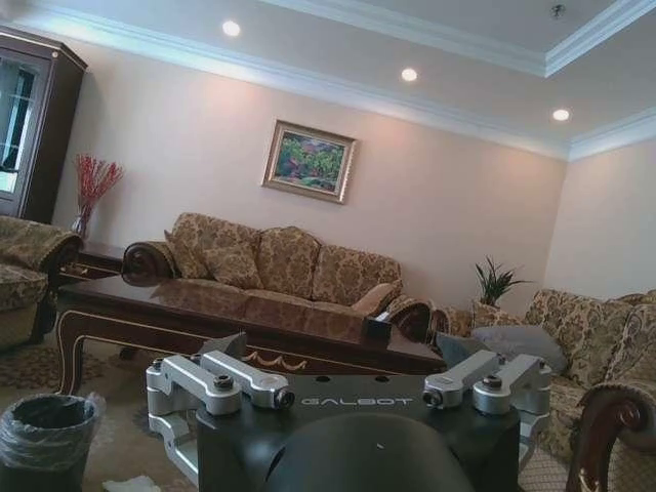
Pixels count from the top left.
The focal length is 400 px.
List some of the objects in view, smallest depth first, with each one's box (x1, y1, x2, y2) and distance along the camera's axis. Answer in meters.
black trash can: [0, 395, 104, 492]; 1.049 m
floral patterned sofa: [435, 289, 656, 492]; 1.373 m
floral patterned sofa: [0, 216, 82, 351]; 2.140 m
gray cushion: [471, 325, 568, 374]; 2.294 m
floral throw pillow: [473, 301, 523, 328]; 2.633 m
dark wooden side table: [58, 242, 124, 285]; 2.848 m
floral throw pillow: [164, 231, 210, 279]; 3.023 m
dark wooden cabinet: [0, 28, 86, 222]; 3.209 m
floral throw pillow: [203, 243, 263, 289]; 3.237 m
glass vase: [71, 205, 93, 240]; 3.449 m
floral patterned sofa: [124, 213, 432, 341]; 3.512 m
red decorative branches: [76, 154, 123, 210]; 3.522 m
green potted plant: [476, 256, 530, 308]; 3.719 m
framed painting: [262, 121, 356, 204]; 3.815 m

